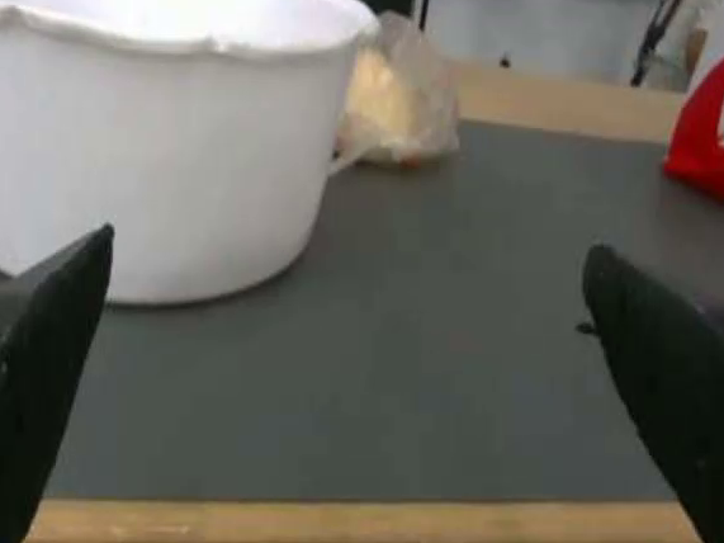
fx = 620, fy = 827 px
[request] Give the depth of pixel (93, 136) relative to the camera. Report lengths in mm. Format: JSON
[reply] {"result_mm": 213}
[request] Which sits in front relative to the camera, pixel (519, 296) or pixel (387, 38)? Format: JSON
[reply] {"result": "pixel (519, 296)"}
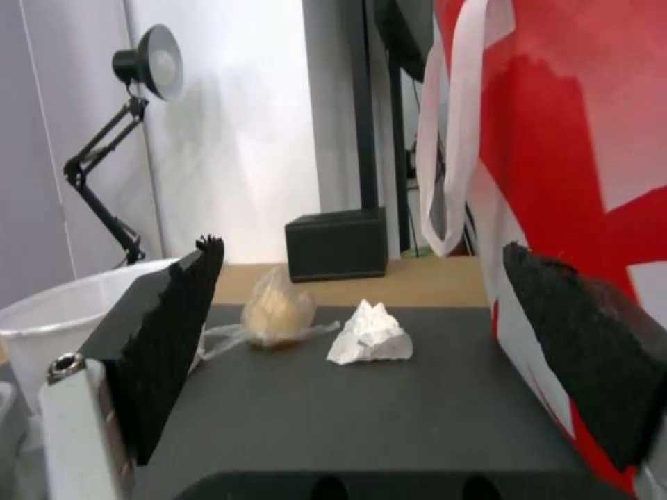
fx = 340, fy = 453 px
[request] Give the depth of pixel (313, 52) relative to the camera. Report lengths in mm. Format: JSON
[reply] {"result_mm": 832}
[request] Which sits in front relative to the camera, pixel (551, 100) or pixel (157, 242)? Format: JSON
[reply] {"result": "pixel (551, 100)"}
